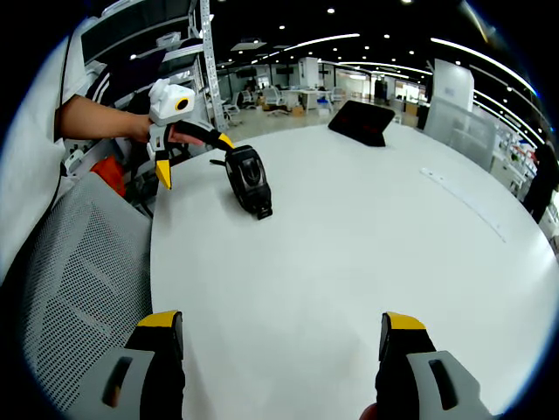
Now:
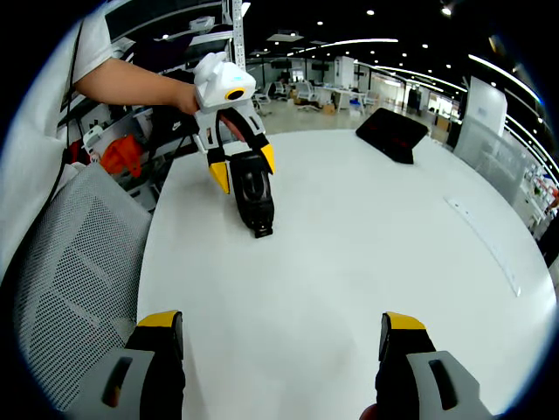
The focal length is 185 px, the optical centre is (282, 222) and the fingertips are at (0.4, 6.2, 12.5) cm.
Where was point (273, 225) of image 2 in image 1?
[272, 206]
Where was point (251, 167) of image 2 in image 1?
[246, 157]
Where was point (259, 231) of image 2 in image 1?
[261, 212]
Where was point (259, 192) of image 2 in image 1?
[257, 178]
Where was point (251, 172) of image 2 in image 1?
[249, 160]
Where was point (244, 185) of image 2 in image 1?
[243, 172]
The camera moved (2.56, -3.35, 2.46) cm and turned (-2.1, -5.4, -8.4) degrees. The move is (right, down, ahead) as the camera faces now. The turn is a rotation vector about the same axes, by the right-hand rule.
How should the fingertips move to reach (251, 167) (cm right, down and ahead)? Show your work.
Same point in image 1: (246, 157)
Lens distortion: small
Without the rotation = (246, 157) rotated by (2.1, 5.4, 8.4) degrees = (274, 147)
Disparity in x = 274 - 251 = 23 px
Pixels from centre = 274 - 282 = -8 px
Depth = (focal length × move right - pixels from centre × move ahead) / disparity = (185 × 2.56 - (-8) × 2.46) / 23 = (473.6 - (-19.68)) / 23 = 493.28 / 23 = 21.4 cm
Right of the camera ≈ -3.7 cm
Down from the camera ≈ -6.6 cm
Offset = (right, down, depth) - fingertips = (-3.7, -6.6, 21.4) - (0.4, 6.2, 12.5) = (-4.1, -12.8, 8.9) cm
Would the fingertips close on that exact spot? no
